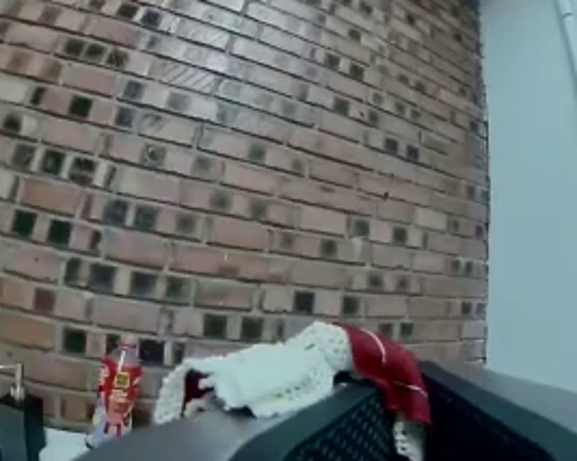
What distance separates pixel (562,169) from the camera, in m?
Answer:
0.651
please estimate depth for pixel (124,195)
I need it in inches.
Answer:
25.1
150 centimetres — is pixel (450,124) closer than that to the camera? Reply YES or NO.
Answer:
YES
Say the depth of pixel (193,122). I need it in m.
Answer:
0.688
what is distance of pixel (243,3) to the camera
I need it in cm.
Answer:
74.4
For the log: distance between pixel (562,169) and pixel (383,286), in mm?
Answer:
586
